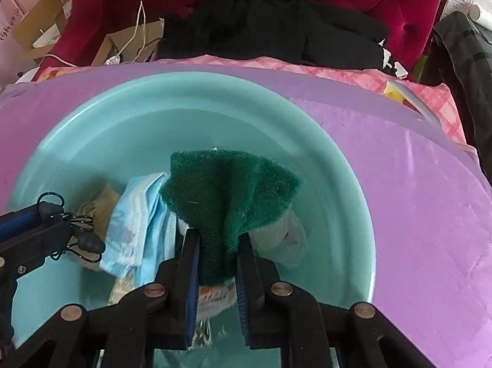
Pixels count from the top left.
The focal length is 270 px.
Question: Is the green cloth at pixel (224, 192) sitting left or right of the blue face-mask pack in the photo?
Answer: right

Question: To end up at the green cloth at pixel (224, 192), does the blue face-mask pack have to move farther from the camera or closer to it?
Answer: closer

Question: I need to know whether the blue face-mask pack is narrow enough for fingers that open to 2.1 centimeters. Is it? (yes/no)
Answer: no

